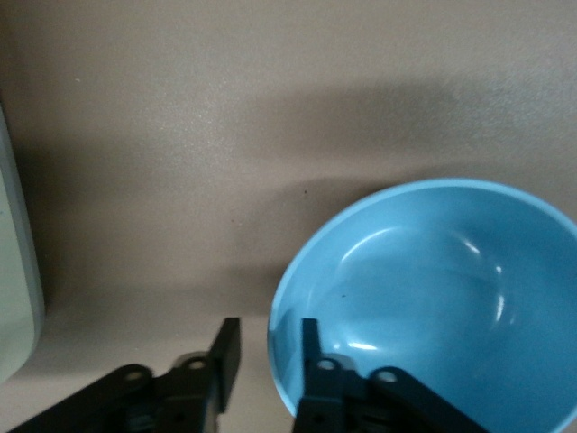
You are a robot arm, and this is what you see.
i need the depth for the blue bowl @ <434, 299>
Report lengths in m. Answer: 0.177 meters
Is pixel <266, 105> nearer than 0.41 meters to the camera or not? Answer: yes
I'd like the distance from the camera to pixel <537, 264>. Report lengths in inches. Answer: 6.0 inches
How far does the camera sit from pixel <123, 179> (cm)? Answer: 18.0 centimeters
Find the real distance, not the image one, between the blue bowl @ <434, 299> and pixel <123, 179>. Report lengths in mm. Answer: 171 millimeters
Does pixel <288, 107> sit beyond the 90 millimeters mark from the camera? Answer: yes
